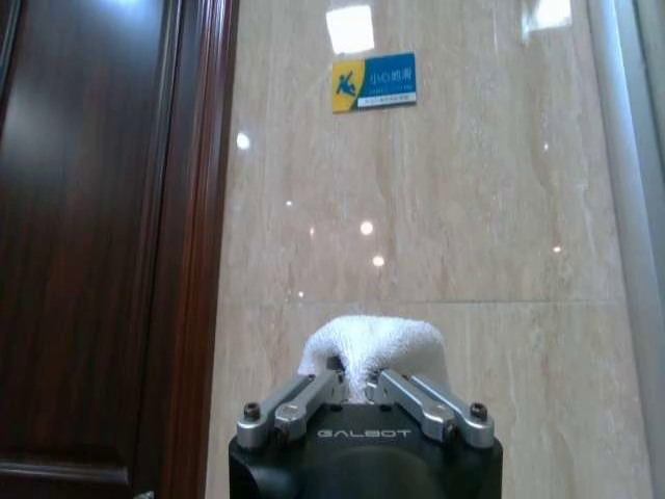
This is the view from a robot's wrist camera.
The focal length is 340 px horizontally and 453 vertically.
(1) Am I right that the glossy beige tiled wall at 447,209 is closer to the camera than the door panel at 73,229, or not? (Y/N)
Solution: Y
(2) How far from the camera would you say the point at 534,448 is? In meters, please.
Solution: 0.368 meters
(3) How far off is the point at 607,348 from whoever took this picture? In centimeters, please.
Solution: 37.3 centimeters
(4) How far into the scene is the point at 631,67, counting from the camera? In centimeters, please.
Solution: 38.9 centimeters
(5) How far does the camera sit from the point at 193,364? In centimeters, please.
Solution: 43.4 centimeters
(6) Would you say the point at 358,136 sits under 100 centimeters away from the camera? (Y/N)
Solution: Y
